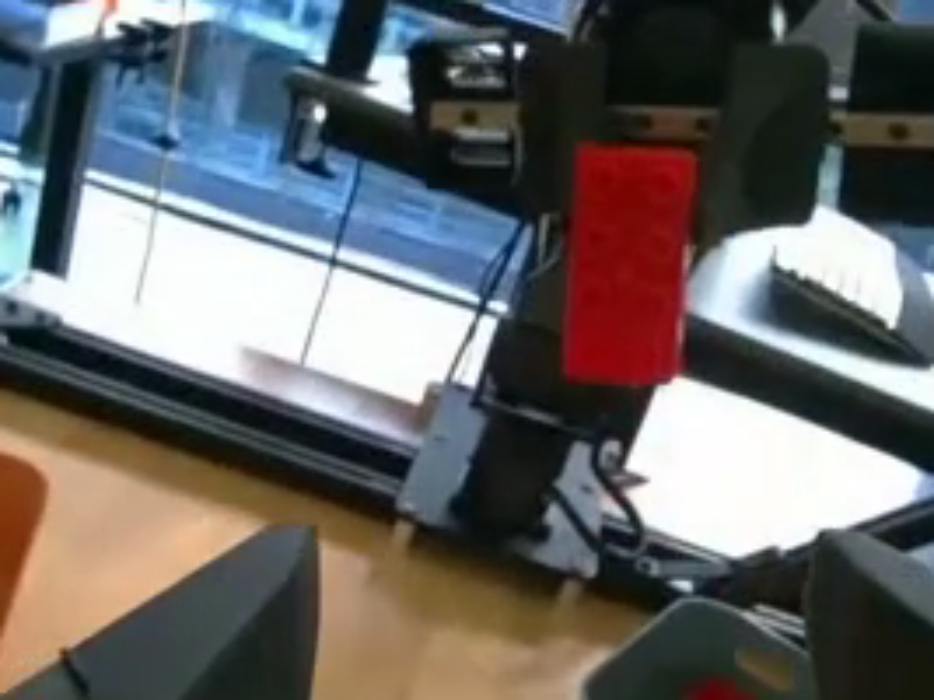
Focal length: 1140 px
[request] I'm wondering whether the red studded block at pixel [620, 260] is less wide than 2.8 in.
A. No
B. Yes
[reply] B
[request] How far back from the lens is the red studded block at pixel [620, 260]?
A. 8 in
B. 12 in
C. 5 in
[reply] B
